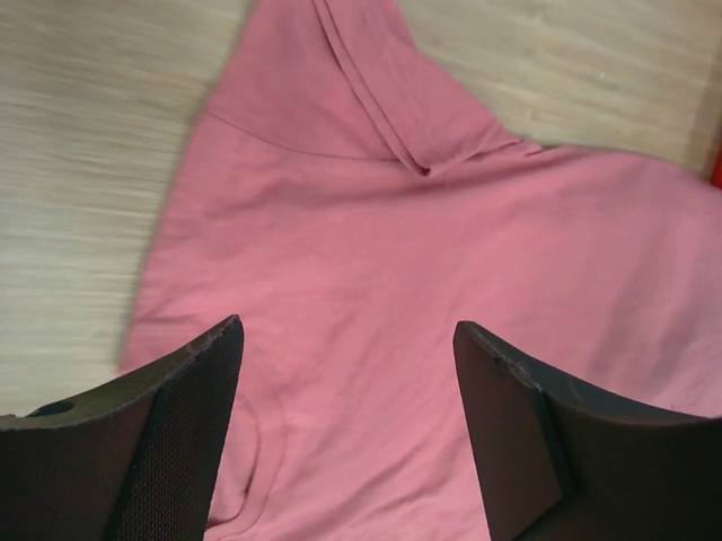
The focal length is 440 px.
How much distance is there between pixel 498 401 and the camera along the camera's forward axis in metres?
0.106

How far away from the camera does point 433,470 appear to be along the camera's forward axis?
0.386 metres

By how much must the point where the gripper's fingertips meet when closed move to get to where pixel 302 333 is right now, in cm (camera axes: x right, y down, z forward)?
(-3.7, 2.3, 15.5)

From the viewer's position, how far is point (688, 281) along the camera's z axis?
0.426m

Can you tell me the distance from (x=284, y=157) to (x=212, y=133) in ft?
0.140

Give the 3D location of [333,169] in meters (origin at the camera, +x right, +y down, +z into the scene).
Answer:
(-0.018, -0.065, 0.279)

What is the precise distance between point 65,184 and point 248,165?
0.316 feet

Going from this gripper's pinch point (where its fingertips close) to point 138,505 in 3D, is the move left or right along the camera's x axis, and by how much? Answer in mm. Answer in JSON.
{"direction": "left", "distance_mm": 36}

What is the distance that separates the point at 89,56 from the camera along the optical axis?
0.724 feet

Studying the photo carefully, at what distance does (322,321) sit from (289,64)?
163 millimetres

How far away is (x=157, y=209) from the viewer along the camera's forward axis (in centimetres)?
25.1

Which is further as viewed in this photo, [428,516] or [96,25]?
[428,516]

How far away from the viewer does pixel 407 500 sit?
386 millimetres

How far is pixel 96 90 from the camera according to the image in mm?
226

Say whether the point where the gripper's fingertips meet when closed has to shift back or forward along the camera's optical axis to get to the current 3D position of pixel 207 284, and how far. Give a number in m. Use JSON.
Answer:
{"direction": "forward", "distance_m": 0.124}

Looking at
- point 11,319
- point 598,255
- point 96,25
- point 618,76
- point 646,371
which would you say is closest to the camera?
point 96,25

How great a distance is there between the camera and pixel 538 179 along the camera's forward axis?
1.091ft

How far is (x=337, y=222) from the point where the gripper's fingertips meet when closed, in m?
0.150

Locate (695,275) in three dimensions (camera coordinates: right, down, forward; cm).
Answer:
(32.5, 0.2, 42.6)

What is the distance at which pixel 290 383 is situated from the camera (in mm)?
313

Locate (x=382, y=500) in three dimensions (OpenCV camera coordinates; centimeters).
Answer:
(1.8, 19.5, 37.7)

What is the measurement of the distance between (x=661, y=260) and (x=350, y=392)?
311mm

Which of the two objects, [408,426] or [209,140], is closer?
[209,140]

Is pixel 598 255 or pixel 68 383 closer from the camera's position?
pixel 68 383

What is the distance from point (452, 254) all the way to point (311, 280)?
0.350 feet

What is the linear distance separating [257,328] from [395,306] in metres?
0.099

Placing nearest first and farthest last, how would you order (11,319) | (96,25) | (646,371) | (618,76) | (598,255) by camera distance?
(96,25), (11,319), (618,76), (598,255), (646,371)
